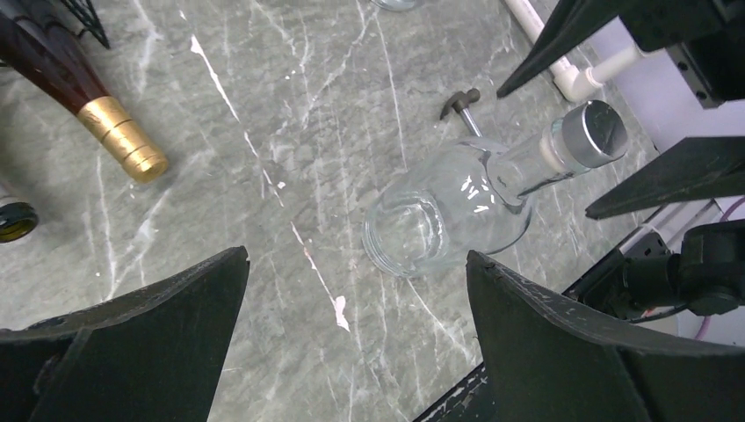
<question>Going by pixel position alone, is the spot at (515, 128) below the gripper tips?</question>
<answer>No.</answer>
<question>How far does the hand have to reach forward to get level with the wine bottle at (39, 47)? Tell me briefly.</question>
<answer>The wine bottle at (39, 47) is 0.178 m ahead.</answer>
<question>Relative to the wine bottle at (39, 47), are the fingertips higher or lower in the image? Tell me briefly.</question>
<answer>In the image, the fingertips appear lower than the wine bottle at (39, 47).</answer>
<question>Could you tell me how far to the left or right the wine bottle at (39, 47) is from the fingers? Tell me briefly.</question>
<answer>My estimate is 0.232 m to the left.</answer>
